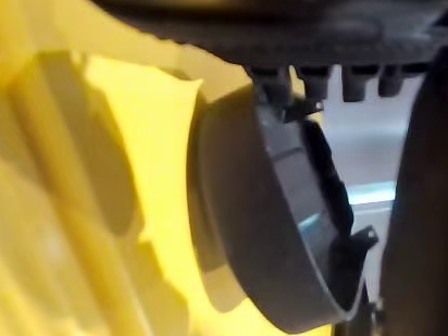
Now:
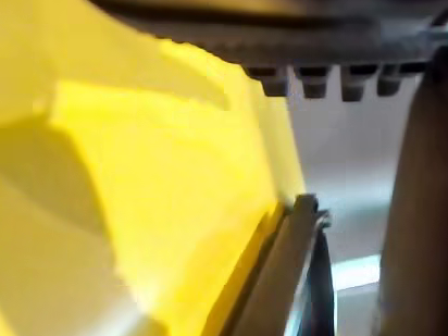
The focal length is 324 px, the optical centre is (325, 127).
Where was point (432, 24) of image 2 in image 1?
on the gripper
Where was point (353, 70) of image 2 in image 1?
on the gripper
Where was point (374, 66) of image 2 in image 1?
on the gripper
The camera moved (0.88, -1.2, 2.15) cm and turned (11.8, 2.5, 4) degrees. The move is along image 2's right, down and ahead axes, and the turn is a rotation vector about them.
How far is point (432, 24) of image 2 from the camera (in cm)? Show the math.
Same point in image 1: it moves with the camera, so can't triangulate
Depth ≈ 5.6 cm
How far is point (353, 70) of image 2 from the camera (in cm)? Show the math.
Same point in image 1: it moves with the camera, so can't triangulate
Depth ≈ 9.8 cm
